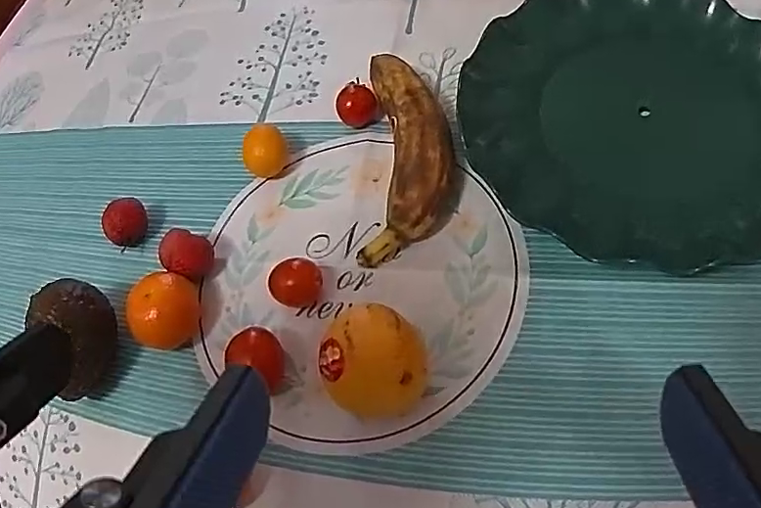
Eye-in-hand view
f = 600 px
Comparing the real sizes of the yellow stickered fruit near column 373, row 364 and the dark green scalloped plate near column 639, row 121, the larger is the dark green scalloped plate.
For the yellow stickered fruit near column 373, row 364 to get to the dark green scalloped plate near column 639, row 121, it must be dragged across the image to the right.
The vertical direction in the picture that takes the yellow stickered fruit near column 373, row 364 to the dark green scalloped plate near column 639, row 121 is up.
